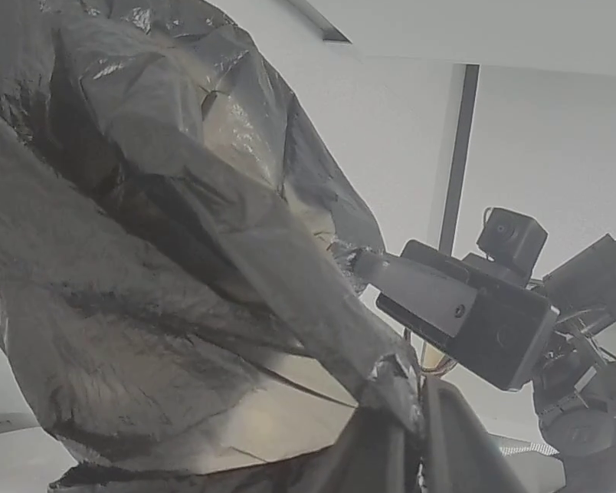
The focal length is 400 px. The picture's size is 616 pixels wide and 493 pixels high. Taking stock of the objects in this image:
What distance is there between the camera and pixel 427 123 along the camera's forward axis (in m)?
1.78

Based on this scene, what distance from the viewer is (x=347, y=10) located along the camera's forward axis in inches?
26.09

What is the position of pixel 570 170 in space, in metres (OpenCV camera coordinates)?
(1.440, -0.389, 1.855)

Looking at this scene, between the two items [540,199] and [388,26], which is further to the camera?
[540,199]

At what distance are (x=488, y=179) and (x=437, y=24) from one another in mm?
1744

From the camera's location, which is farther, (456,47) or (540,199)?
(540,199)

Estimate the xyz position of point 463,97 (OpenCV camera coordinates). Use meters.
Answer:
(0.955, -0.930, 2.245)

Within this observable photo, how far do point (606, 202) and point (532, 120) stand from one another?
643 millimetres

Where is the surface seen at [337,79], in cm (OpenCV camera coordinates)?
(6.8, -45.2, 102.5)

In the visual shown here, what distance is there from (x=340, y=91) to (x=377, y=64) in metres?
0.26

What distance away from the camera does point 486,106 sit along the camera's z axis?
2.13 meters

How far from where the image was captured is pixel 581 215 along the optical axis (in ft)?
6.05

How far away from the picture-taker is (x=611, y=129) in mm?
1680

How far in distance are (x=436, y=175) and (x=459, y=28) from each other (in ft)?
4.93

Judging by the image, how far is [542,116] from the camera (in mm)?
1924

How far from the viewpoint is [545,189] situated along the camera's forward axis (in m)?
1.95

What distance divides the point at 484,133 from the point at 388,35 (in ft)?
5.54

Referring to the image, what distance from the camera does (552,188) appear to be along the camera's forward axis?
1931 millimetres

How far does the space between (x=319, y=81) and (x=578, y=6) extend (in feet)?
2.13

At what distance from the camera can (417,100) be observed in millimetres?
1596
